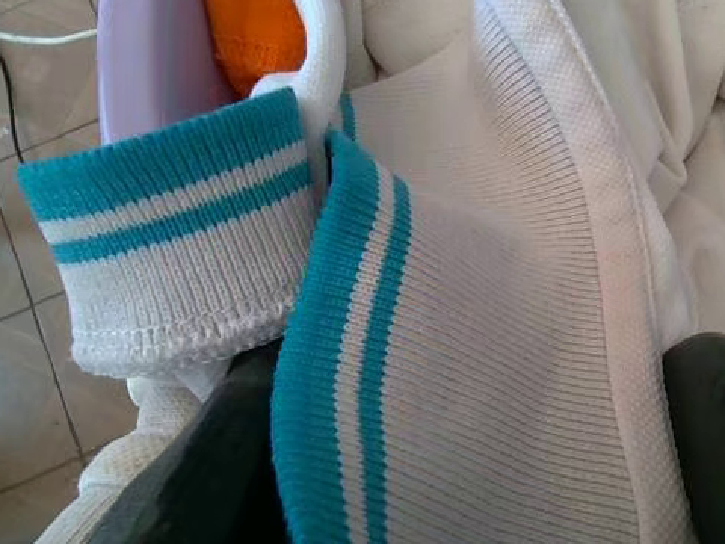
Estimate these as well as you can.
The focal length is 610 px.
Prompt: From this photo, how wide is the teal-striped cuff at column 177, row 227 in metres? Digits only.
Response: 0.029

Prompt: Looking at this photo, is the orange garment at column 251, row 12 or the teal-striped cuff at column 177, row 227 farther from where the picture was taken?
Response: orange garment

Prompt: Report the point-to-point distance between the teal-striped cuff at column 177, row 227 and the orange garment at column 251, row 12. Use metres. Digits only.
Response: 0.045

